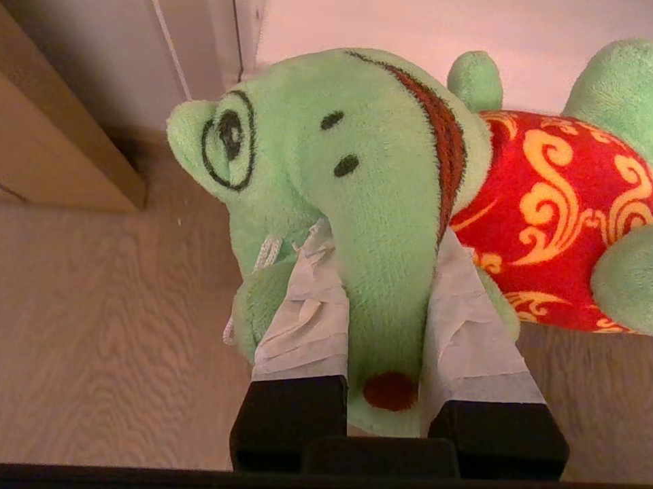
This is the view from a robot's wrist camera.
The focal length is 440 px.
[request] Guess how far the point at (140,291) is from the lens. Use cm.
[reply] 62.2 cm, roughly.
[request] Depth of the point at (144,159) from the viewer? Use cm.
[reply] 65.8 cm from the camera.
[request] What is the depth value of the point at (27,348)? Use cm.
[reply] It's 59.1 cm away.
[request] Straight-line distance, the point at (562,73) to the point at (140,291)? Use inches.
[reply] I get 28.7 in.
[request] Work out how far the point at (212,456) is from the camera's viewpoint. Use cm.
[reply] Approximately 59.0 cm.
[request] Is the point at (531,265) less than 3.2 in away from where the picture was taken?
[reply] no
